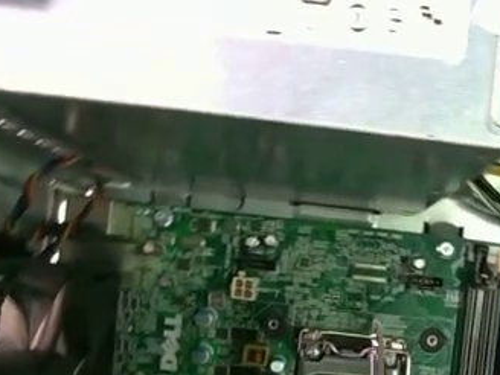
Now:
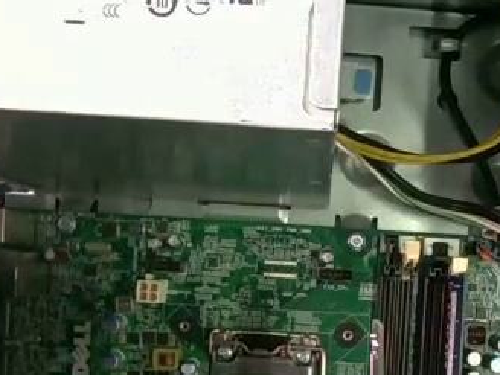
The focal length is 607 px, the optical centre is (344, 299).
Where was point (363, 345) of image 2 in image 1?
[447, 351]
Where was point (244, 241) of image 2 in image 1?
[336, 243]
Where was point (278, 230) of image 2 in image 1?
[369, 235]
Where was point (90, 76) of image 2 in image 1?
[285, 86]
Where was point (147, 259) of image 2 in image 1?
[240, 257]
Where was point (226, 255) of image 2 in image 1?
[317, 256]
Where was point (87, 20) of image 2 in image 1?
[284, 31]
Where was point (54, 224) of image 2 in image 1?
[150, 218]
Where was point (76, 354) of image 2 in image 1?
[166, 346]
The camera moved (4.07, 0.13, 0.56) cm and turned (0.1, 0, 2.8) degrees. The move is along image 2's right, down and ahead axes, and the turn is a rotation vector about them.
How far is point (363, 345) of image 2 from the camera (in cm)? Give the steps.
Same point in image 1: (447, 351)
Lens distortion: small
Without the rotation = (447, 351) rotated by (-0.1, 0, -2.8) degrees = (449, 347)
Disparity in x = 449 − 363 = 86 px
Pixels from centre = 449 − 344 = 105 px
Depth = (focal length × move right − pixels from centre × move ahead) / disparity = (607 × 4.07 − 105 × 0.56) / 86 = (2470.49 − 58.8) / 86 = 2411.69 / 86 = 28.0 cm
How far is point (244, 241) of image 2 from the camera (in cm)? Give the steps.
Same point in image 1: (336, 243)
Lens distortion: small
Without the rotation = (336, 243) rotated by (-0.1, 0, -2.8) degrees = (333, 245)
Disparity in x = 333 − 244 = 89 px
Pixels from centre = 333 − 344 = -11 px
Depth = (focal length × move right − pixels from centre × move ahead) / disparity = (607 × 4.07 − (-11) × 0.56) / 89 = (2470.49 − (-6.16)) / 89 = 2476.65 / 89 = 27.8 cm
